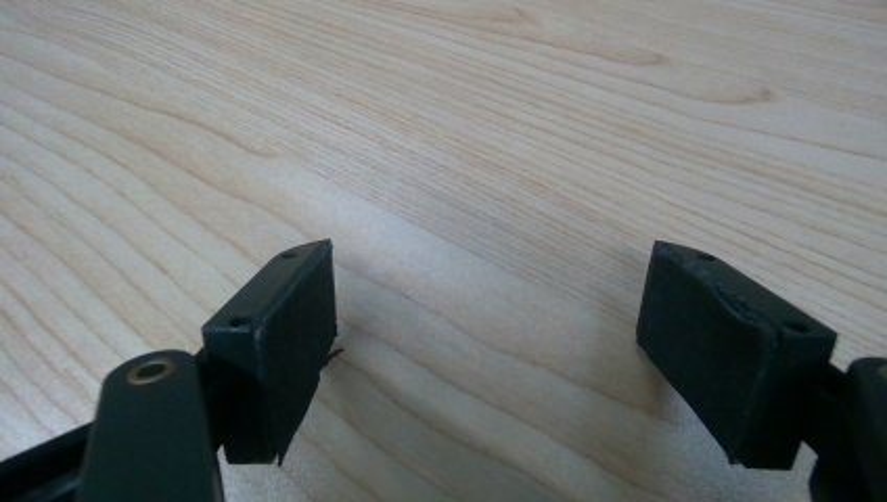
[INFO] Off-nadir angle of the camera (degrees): 29
